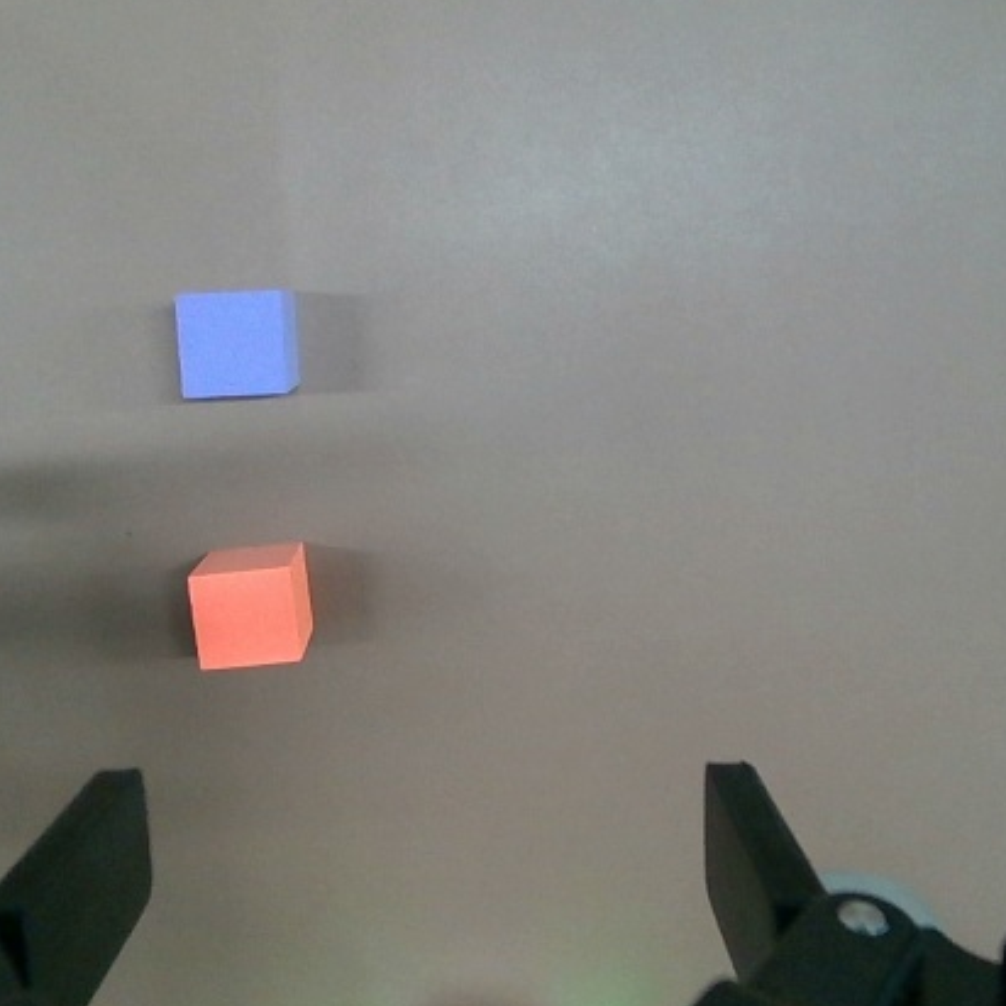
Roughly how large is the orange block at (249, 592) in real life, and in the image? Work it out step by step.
Physical span: about 7.4 cm
Edges: (244, 548), (257, 664)
Apparent span = sqrt((257 - 244)^2 + (664 - 548)^2) = 117 px
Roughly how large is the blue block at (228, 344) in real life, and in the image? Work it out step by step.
Physical span: about 6.7 cm
Edges: (180, 347), (297, 341)
Apparent span = sqrt((297 - 180)^2 + (347 - 341)^2) = 117 px
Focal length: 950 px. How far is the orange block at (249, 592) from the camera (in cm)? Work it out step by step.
Distance from the camera = focal length * physical span / apparent span = 950 * 7.4 / 117 = 60.1 cm
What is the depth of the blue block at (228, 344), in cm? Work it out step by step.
Distance from the camera = focal length * physical span / apparent span = 950 * 6.7 / 117 = 54.4 cm
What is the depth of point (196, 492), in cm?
62.2
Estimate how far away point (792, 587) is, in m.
0.654
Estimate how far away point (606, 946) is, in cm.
69.2
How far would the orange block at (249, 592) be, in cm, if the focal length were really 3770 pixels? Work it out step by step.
Distance from the camera = focal length * physical span / apparent span = 3770 * 7.4 / 117 = 238.4 cm
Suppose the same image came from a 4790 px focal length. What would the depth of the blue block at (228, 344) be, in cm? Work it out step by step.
Distance from the camera = focal length * physical span / apparent span = 4790 * 6.7 / 117 = 274.3 cm
